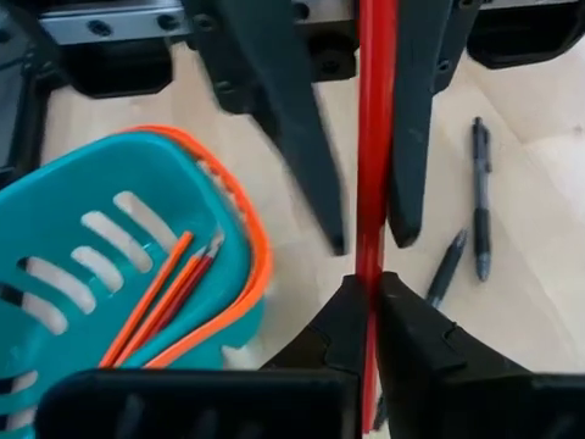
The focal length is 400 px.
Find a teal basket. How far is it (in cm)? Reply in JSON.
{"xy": [31, 321], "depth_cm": 29.8}
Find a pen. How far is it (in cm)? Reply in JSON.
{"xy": [483, 168], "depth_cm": 29.9}
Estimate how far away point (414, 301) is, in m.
0.09
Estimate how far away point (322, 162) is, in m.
0.10
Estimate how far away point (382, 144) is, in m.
0.09
